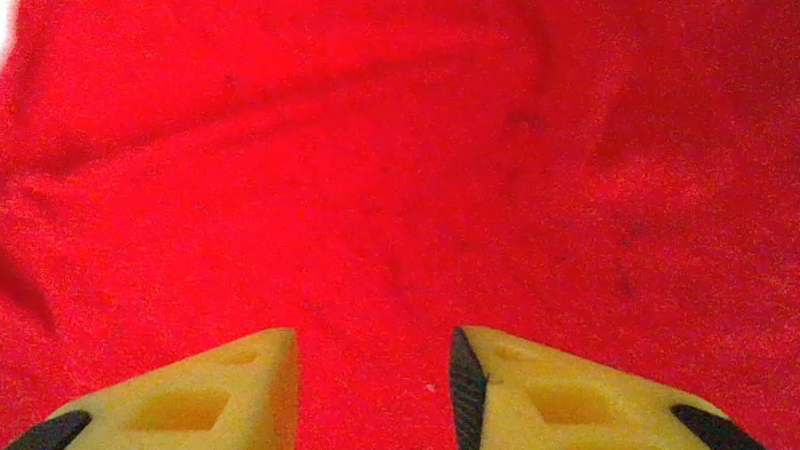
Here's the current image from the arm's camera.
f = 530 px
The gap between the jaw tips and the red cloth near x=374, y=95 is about 9cm.
